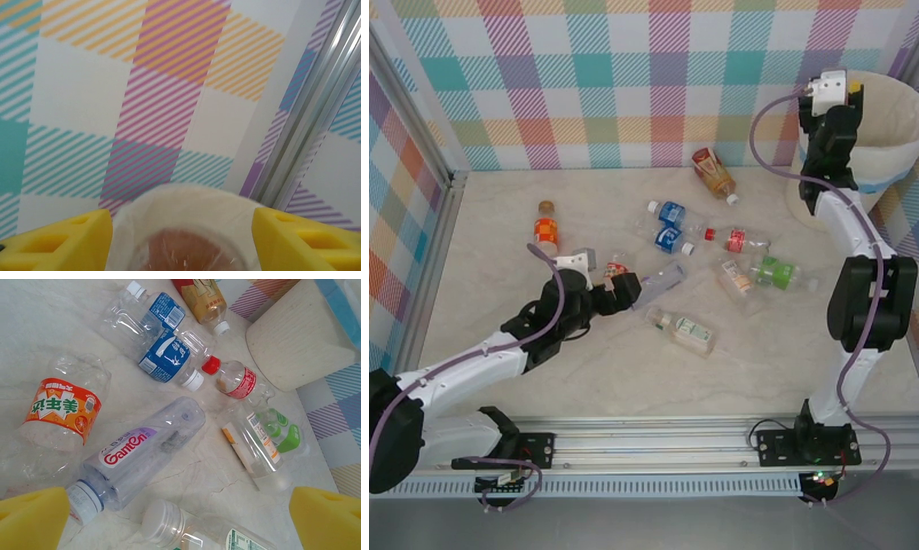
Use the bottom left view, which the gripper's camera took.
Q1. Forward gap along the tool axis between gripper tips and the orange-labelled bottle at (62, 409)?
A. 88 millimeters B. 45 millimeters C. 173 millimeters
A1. A

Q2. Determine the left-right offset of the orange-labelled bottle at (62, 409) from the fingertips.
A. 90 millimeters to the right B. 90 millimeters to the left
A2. B

